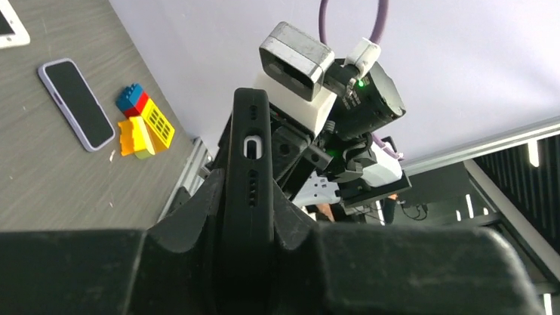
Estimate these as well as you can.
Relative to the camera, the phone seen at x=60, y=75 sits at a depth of 51.2 cm.
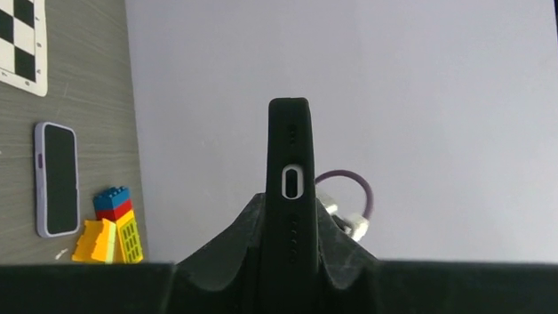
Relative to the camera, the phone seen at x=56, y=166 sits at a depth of 51.8 cm.
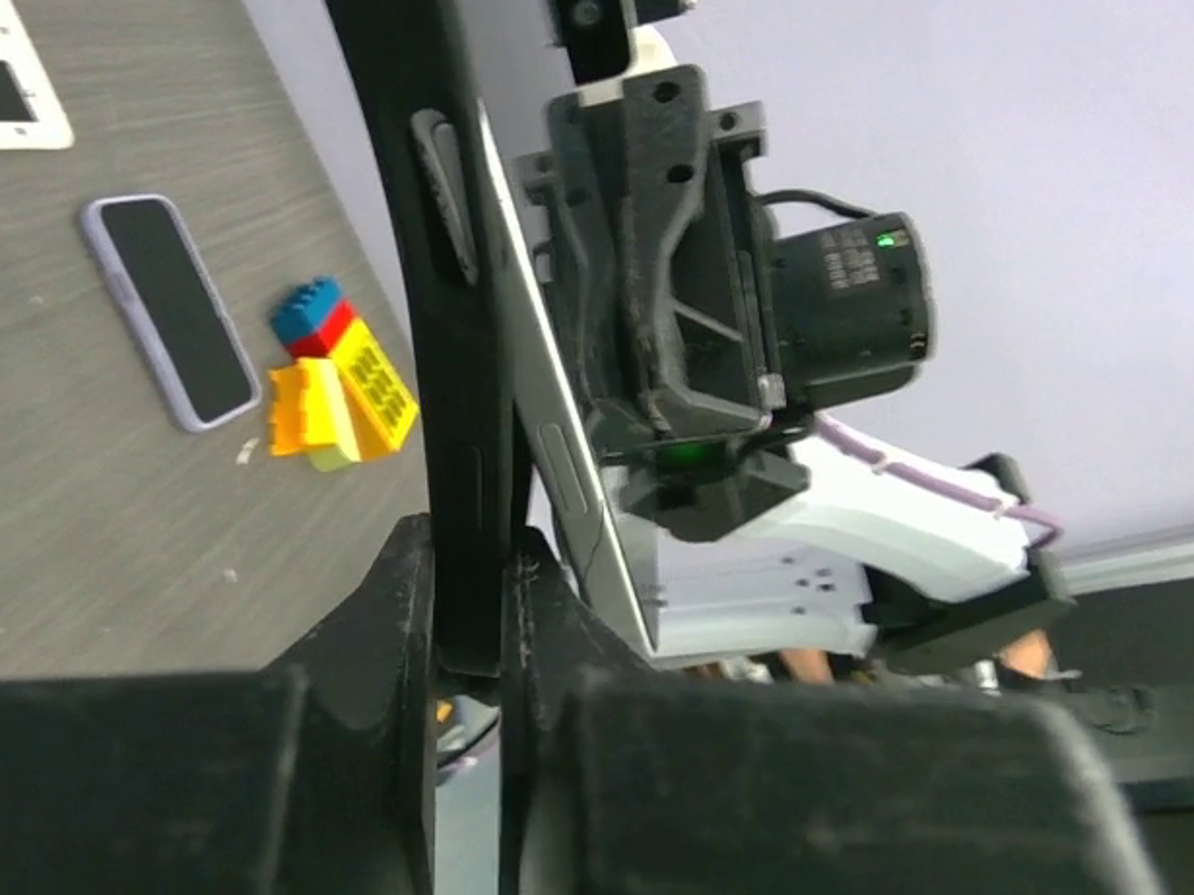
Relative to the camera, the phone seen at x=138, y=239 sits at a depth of 51.9 cm.
